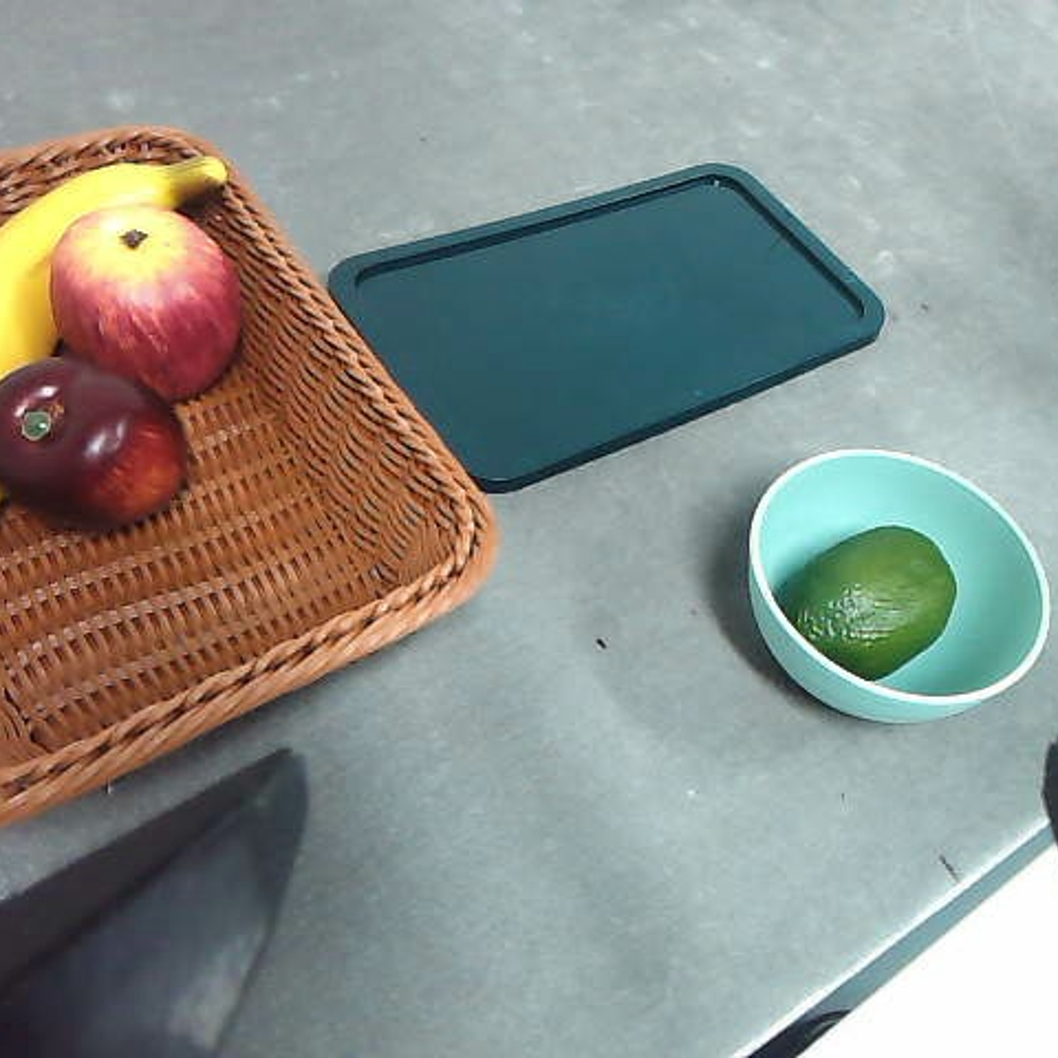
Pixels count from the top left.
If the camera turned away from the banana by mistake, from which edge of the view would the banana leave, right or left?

Left.

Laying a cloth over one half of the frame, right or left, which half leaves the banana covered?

Left.

